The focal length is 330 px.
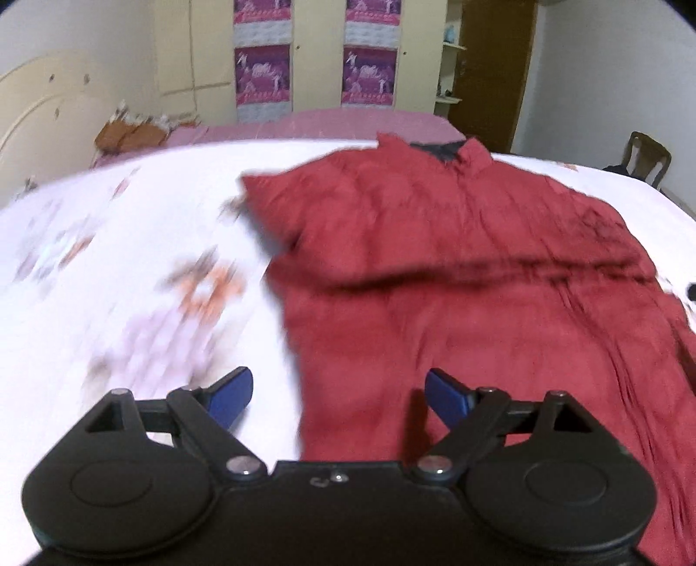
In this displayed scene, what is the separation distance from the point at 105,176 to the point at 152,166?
0.286ft

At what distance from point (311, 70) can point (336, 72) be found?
0.577 ft

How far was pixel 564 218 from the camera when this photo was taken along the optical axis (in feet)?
1.04

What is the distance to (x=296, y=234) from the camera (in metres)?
0.22

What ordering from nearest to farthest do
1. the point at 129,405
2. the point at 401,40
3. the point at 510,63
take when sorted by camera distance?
the point at 129,405 → the point at 401,40 → the point at 510,63

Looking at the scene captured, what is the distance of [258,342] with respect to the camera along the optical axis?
0.18 m

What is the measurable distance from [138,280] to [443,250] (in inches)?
8.75

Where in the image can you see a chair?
(646, 159)

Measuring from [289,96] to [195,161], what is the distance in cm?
200.0

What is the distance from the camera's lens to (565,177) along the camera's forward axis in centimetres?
43.6

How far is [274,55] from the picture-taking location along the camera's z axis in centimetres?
170.0

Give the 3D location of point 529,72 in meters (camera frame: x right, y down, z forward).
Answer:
(1.849, -2.246, 2.204)

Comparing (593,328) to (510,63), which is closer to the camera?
(593,328)

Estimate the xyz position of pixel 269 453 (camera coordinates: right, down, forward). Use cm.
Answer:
(-3.3, 7.0, 13.3)

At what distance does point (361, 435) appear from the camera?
5.63 inches

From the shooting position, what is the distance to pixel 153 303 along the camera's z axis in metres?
0.19

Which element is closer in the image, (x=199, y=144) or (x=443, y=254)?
(x=443, y=254)

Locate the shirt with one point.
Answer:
(457, 270)

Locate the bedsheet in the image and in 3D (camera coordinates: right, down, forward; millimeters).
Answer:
[130,244], at (-185, -48, 236)

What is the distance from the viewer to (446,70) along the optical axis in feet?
7.20
